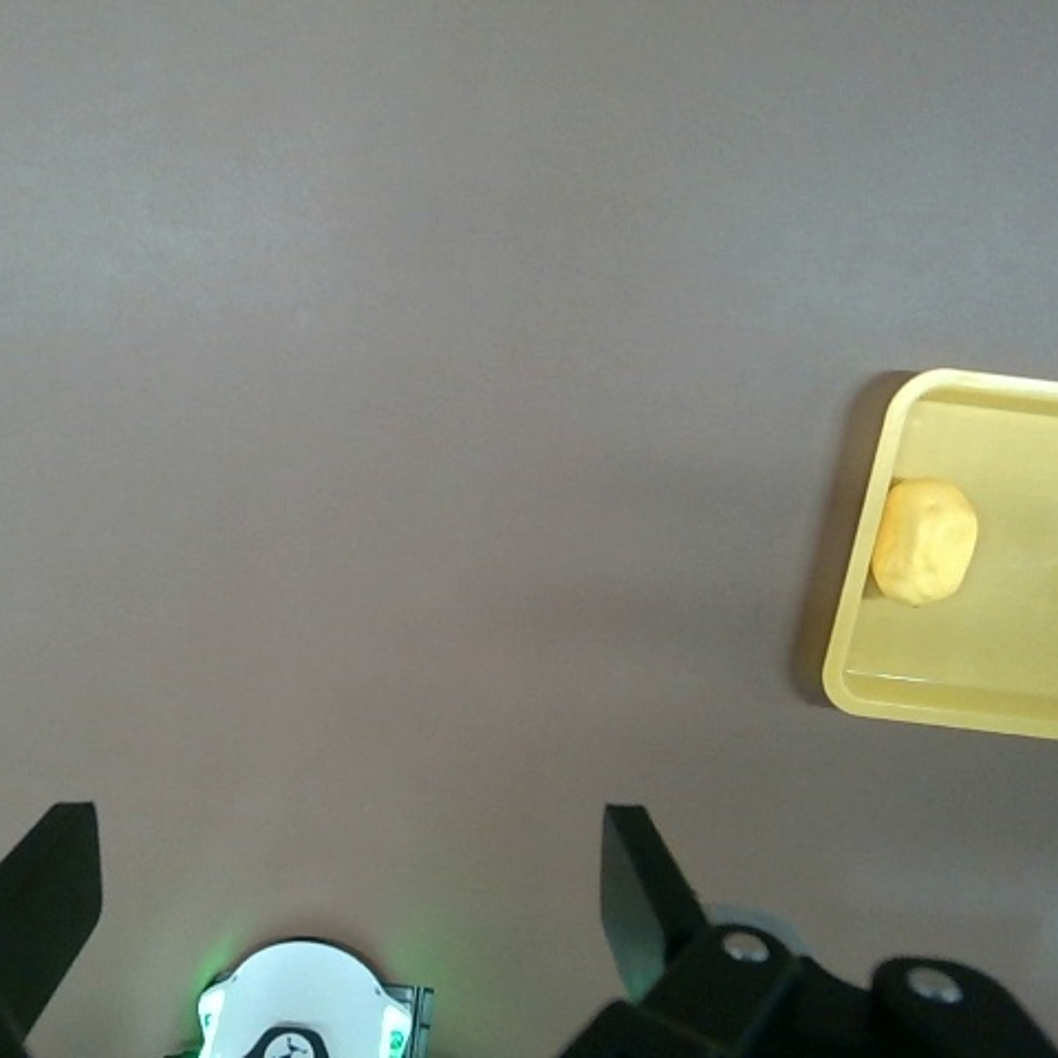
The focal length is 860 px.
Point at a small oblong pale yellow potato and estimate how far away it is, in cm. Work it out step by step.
Location: (924, 541)
Opposite edges: (911, 602), (940, 482)
Span in the image = √((940 − 911)² + (602 − 482)²) = 123 px
True span ≈ 8.9 cm
Distance = focal length × true span / span in the image = 860 × 8.9 / 123 = 62.2 cm
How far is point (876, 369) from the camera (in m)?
0.616
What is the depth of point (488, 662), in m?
0.679
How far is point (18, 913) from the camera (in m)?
0.119
